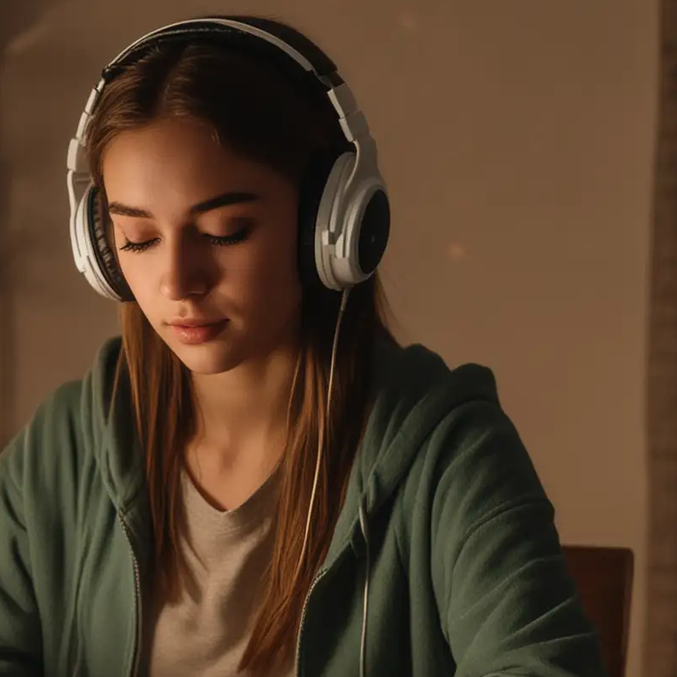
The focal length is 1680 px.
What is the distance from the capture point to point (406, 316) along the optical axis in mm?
2948

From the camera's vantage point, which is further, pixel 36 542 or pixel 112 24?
pixel 112 24

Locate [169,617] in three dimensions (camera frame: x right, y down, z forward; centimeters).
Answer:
(-14, 24, 141)

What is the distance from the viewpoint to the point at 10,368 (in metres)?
3.08

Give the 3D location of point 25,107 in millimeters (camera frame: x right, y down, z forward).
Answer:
(-576, -426, 3081)

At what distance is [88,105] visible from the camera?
1.40 m

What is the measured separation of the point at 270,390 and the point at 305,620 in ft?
0.73

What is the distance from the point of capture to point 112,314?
3.03m

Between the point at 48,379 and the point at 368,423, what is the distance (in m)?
1.75

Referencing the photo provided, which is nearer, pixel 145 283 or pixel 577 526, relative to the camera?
pixel 145 283

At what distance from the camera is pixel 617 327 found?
9.36 ft

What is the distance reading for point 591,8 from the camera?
9.38 feet

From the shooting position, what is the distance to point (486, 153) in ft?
9.51

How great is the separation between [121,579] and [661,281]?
4.83 feet

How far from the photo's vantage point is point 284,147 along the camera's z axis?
1.39m

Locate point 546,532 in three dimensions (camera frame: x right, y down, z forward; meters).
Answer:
(0.16, 0.15, 1.29)

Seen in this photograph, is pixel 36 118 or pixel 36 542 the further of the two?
pixel 36 118

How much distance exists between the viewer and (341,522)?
1.36 meters

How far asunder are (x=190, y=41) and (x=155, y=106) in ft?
0.25

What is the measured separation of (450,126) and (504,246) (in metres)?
0.23

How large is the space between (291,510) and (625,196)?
1577 millimetres
